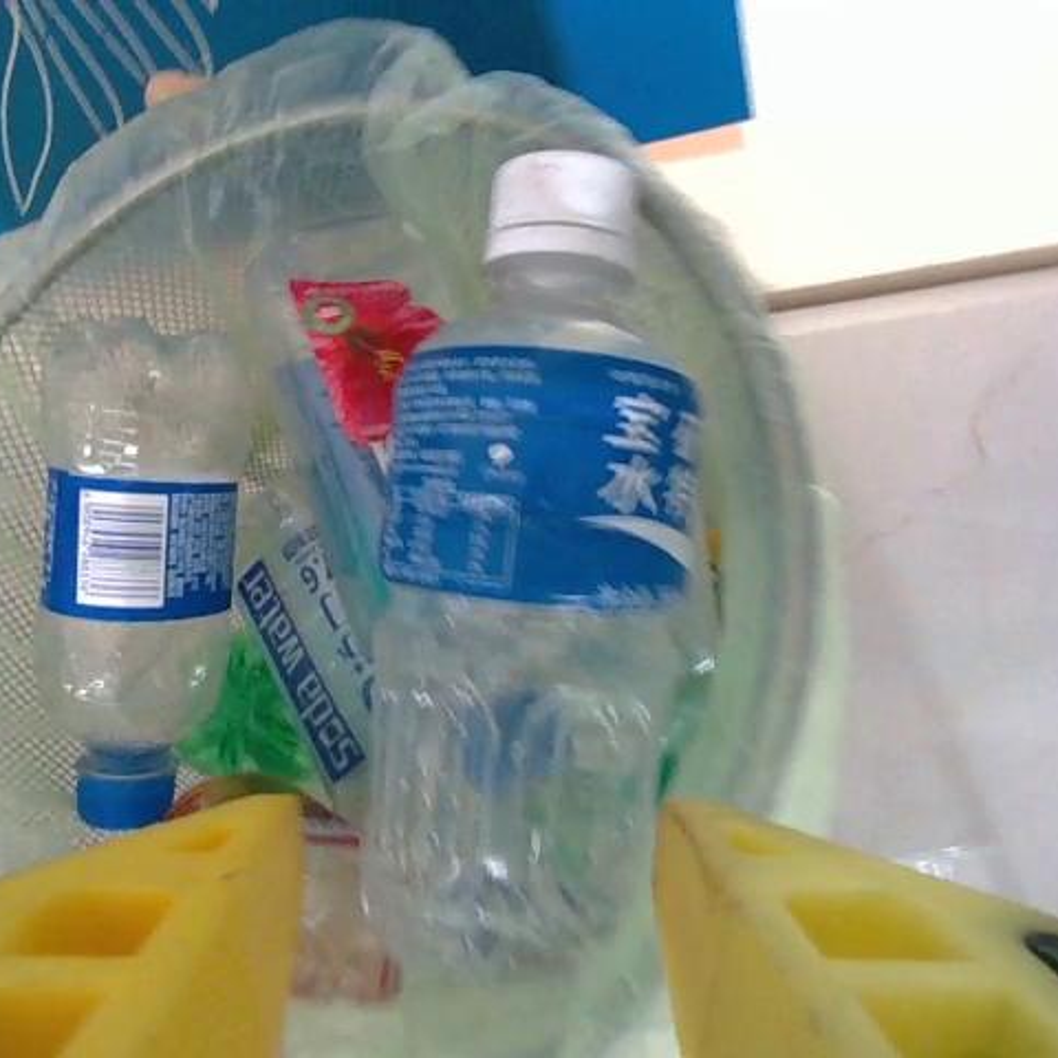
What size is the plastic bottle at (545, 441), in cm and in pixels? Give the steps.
Actual span: about 15.0 cm
Edge pixels: (509, 967), (566, 153)
Span in pixels = sqrt((566 - 509)^2 + (967 - 153)^2) = 816 px
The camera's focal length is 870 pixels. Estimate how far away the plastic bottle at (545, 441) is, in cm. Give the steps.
Depth = focal length * actual span / span in pixels = 870 * 15.0 / 816 = 16.0 cm
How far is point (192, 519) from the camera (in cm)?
25.7
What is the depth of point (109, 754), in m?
0.265
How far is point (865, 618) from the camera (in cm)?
40.6
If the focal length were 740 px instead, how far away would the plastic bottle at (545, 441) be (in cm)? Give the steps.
Depth = focal length * actual span / span in pixels = 740 * 15.0 / 816 = 13.6 cm
